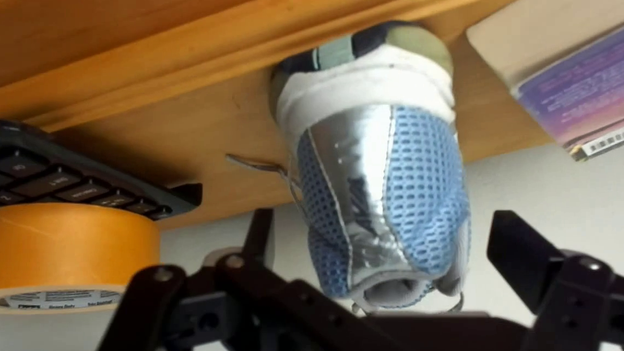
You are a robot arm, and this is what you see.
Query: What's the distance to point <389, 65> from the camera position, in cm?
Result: It's 15.5 centimetres away.
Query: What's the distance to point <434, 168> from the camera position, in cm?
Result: It's 15.4 centimetres away.
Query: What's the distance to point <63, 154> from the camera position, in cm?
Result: It's 19.4 centimetres away.
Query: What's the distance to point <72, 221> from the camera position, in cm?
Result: It's 23.1 centimetres away.
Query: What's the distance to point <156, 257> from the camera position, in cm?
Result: It's 27.8 centimetres away.
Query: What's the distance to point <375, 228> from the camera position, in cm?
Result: It's 14.2 centimetres away.
